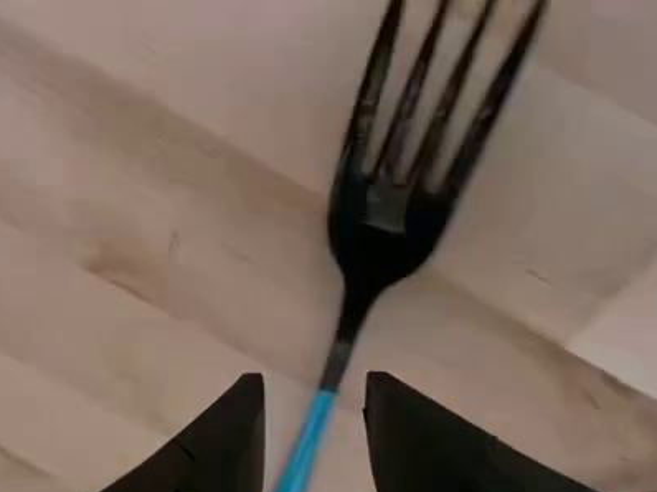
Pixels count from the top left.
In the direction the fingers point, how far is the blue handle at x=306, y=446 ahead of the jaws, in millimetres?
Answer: 30 millimetres
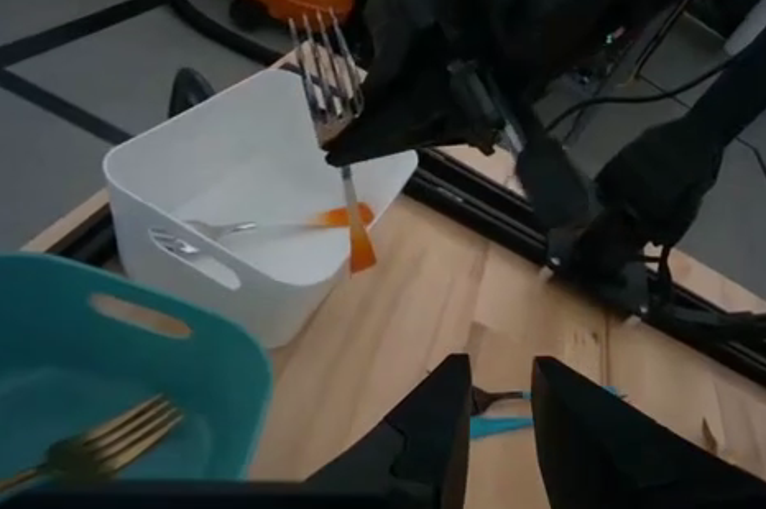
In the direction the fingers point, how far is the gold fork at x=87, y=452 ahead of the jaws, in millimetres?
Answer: 120 millimetres
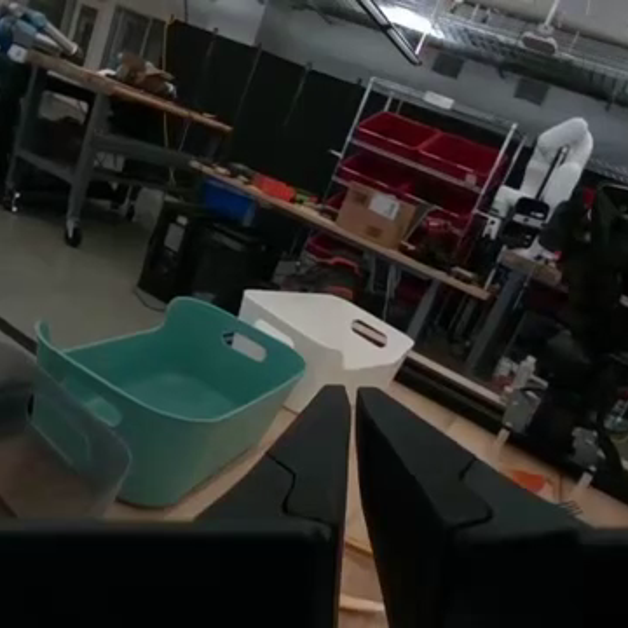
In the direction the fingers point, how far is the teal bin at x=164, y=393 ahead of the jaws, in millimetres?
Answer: 352 millimetres
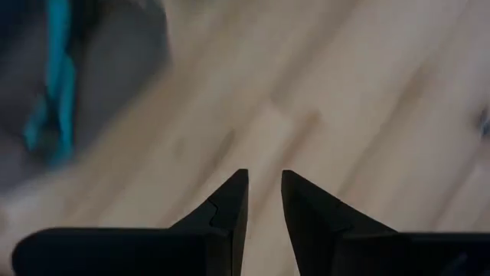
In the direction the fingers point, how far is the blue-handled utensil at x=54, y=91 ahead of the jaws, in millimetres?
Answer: 153 millimetres
